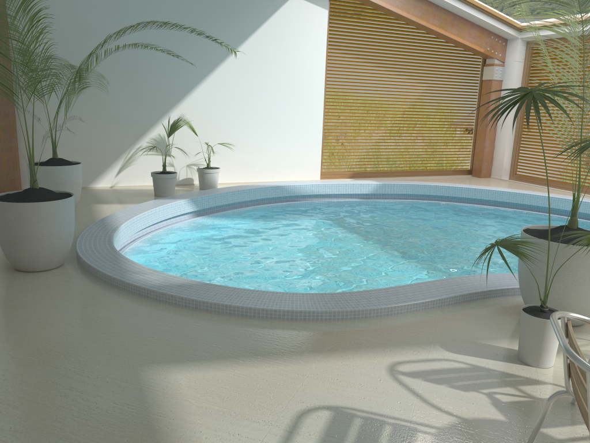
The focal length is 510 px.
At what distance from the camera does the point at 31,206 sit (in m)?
4.24

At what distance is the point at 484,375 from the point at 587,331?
3.89ft

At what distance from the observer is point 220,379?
287cm

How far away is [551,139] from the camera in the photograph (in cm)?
1090

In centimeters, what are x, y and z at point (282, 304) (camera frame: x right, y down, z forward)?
(-10, 61, 377)

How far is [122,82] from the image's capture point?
8509 millimetres

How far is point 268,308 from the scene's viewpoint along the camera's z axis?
12.1 ft

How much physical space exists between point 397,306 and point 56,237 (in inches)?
116

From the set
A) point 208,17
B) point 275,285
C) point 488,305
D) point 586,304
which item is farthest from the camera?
point 208,17

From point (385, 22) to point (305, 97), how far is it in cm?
266

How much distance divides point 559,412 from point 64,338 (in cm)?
294

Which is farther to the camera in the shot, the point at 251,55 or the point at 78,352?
the point at 251,55

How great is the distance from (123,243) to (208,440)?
4.35 metres

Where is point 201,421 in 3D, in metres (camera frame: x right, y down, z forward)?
(-0.46, 0.97, 2.49)

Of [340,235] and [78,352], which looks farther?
[340,235]

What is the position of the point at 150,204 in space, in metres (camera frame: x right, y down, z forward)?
(-2.02, -0.24, 7.13)

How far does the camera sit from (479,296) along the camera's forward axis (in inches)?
166

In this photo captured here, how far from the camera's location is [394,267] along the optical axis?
584 centimetres

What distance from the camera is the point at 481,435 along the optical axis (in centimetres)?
246

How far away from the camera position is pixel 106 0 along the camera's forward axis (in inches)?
321

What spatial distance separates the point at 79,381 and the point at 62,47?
22.4 ft

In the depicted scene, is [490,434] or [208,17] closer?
[490,434]

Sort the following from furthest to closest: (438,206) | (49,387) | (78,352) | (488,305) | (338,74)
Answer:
(338,74)
(438,206)
(488,305)
(78,352)
(49,387)
